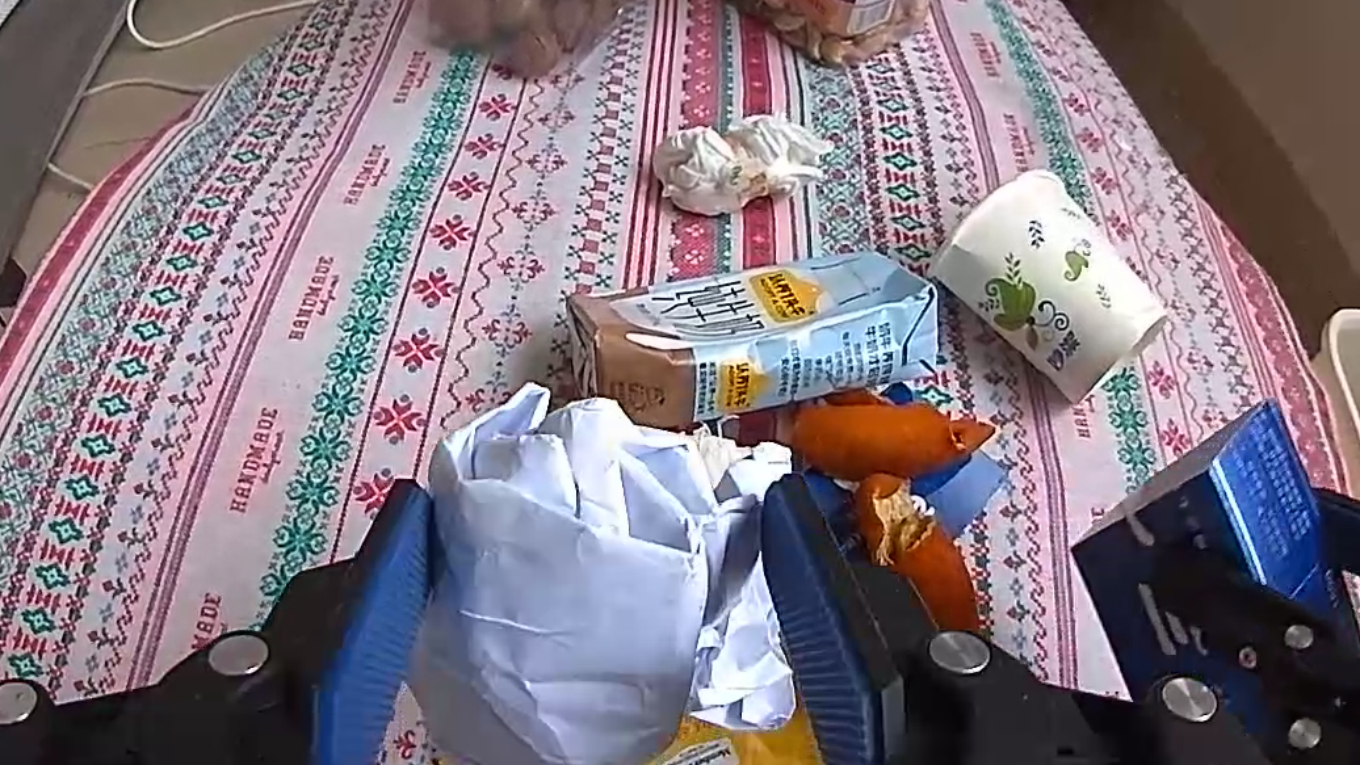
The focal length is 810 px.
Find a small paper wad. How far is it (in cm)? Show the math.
Position in the image: (742, 162)
Edge pixels: (658, 181), (827, 150)
Apparent size = sqrt((827 - 658)^2 + (181 - 150)^2) = 172 px
Actual size ≈ 7.3 cm
Distance = focal length * actual size / apparent size = 810 * 7.3 / 172 = 34.4 cm
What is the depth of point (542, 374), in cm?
29.1
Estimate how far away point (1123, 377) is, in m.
0.29
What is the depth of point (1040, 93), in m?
0.39
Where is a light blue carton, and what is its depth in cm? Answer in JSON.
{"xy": [748, 339], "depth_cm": 24.8}
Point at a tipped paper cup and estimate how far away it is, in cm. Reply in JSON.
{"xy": [1050, 286], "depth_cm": 26.7}
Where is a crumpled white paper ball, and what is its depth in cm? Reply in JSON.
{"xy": [578, 614], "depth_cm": 10.3}
